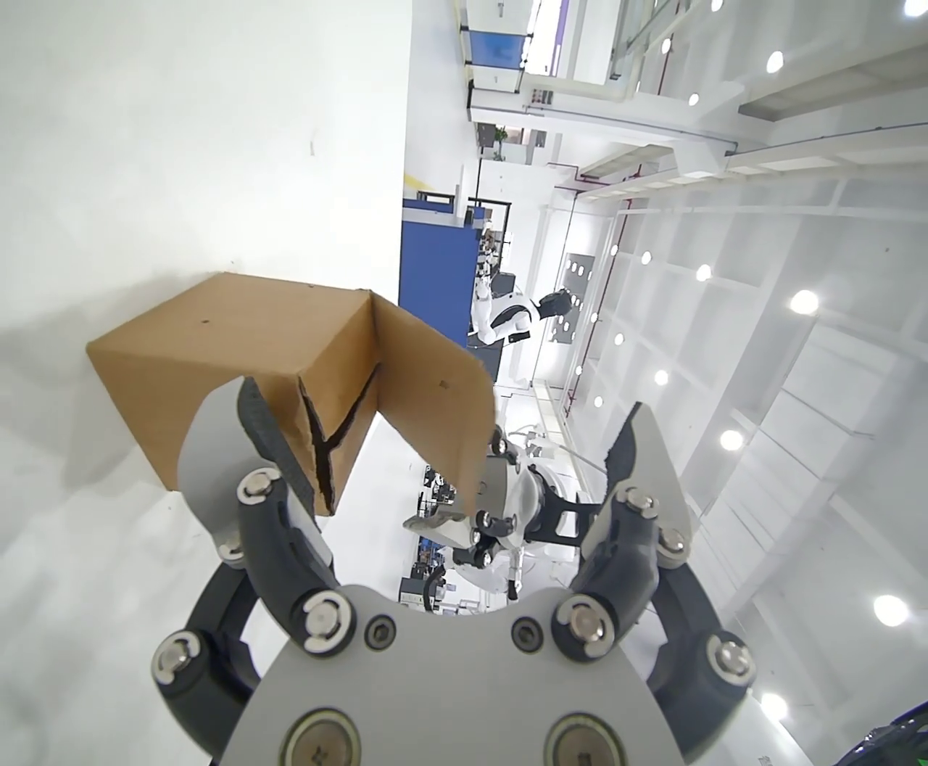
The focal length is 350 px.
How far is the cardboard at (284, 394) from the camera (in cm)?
13.3
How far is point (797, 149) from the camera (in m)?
3.486
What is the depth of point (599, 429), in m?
7.129
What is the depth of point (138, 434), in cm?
13.8
